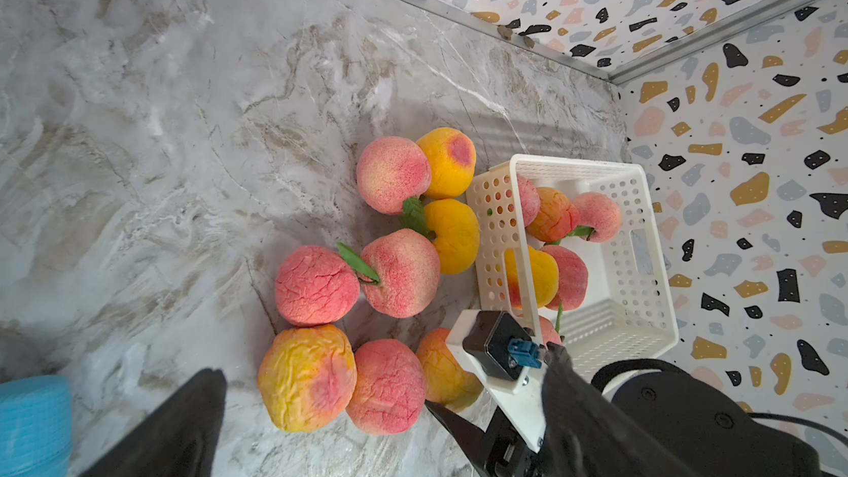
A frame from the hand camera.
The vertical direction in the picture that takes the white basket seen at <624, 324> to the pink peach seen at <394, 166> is up.
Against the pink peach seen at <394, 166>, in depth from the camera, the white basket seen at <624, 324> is farther.
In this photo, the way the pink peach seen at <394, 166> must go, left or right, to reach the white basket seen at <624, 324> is right.
